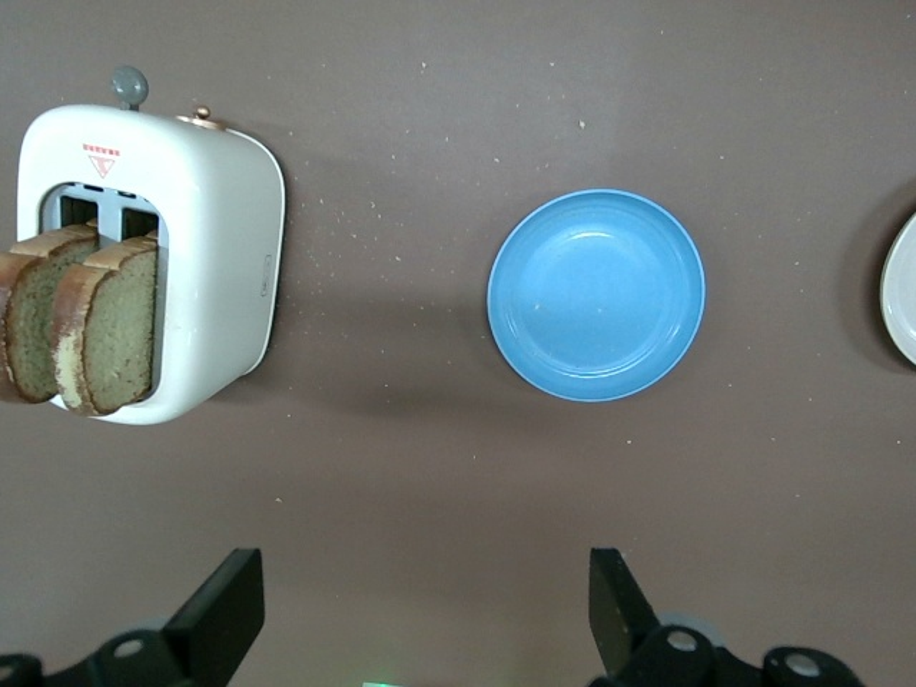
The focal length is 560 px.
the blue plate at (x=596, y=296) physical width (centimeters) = 19.8
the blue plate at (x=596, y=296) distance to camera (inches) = 20.7
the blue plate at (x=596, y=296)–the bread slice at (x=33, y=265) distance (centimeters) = 43.0
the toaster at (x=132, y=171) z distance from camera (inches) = 14.1
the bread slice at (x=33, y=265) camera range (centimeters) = 32.6
